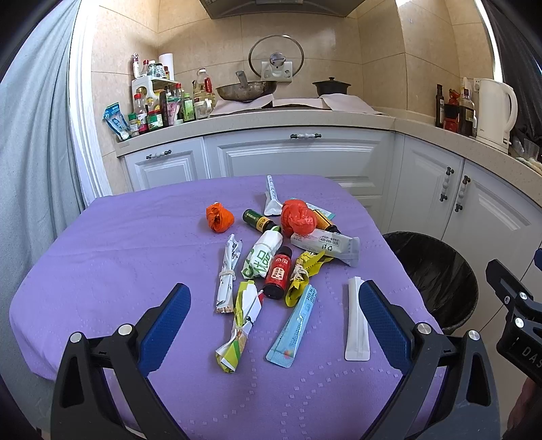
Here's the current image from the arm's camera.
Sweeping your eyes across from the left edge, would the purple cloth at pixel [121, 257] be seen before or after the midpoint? before
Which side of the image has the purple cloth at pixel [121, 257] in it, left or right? left
